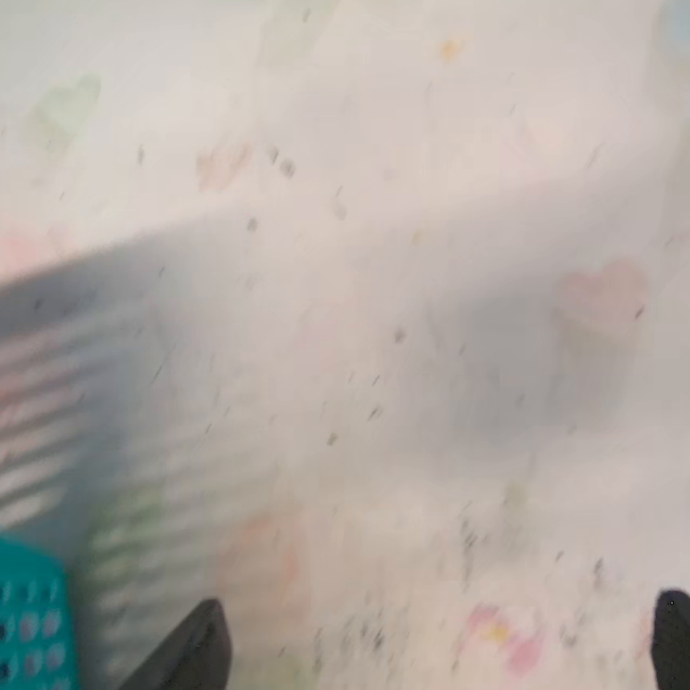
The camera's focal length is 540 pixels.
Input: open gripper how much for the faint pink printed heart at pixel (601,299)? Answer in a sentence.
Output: It measures about 3.6 centimeters.
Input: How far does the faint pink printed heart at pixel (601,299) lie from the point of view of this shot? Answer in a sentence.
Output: The faint pink printed heart at pixel (601,299) sits about 23.8 centimeters away.
